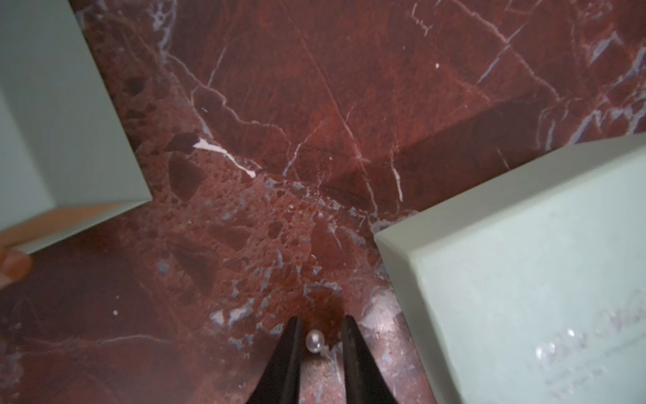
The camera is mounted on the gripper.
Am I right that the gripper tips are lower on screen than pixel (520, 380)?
No.

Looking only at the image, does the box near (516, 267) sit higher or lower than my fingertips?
In the image, the box near (516, 267) appears higher than the fingertips.

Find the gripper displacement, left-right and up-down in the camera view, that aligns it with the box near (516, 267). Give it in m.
I'd say 0.055 meters right and 0.044 meters up.

